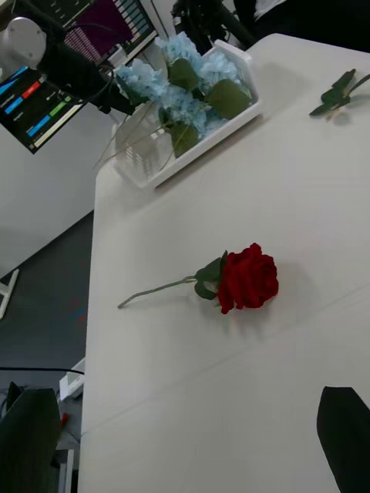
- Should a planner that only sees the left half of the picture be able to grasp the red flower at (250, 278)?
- No.
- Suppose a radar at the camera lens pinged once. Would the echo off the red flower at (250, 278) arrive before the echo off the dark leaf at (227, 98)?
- Yes.
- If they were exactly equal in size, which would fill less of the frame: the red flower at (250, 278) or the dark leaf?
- The dark leaf.
